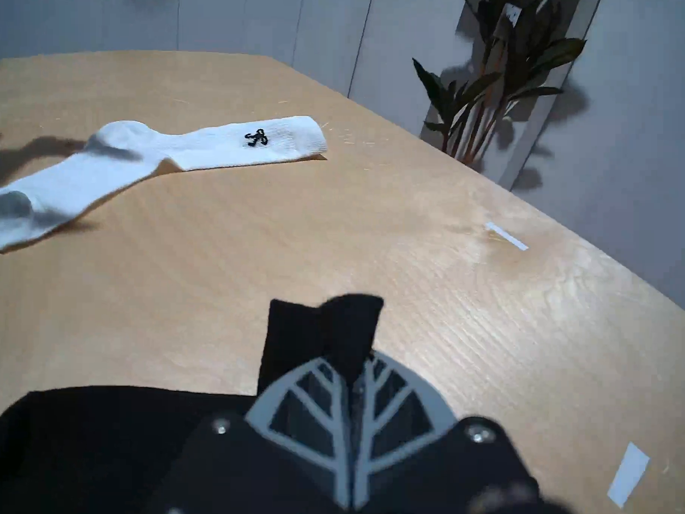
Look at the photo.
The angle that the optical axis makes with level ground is 36°.
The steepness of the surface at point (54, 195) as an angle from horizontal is 2°.
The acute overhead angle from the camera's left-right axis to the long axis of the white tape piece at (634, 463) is 35°.
